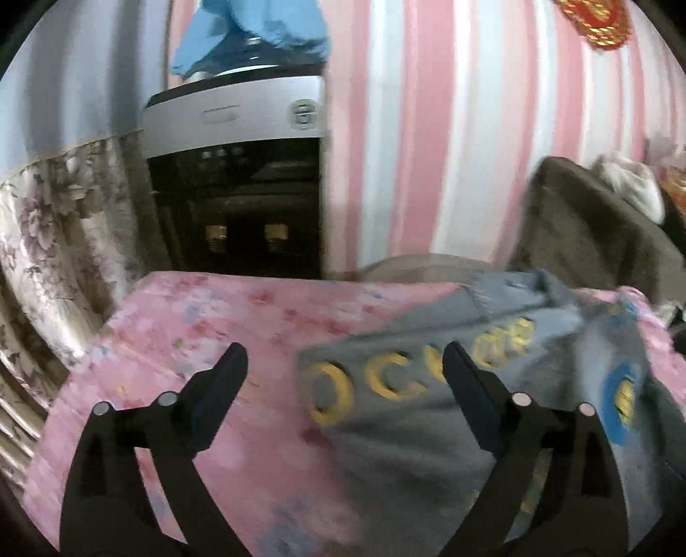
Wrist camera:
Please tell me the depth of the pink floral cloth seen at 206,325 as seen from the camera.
about 26.8 cm
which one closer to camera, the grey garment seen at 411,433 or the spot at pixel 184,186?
the grey garment seen at 411,433
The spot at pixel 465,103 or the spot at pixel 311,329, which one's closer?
the spot at pixel 311,329
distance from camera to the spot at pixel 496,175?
about 67.2 cm
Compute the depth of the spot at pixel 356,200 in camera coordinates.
about 75.8 cm
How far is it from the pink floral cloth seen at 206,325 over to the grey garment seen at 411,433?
about 24.0 cm
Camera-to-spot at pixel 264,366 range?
about 23.1 cm
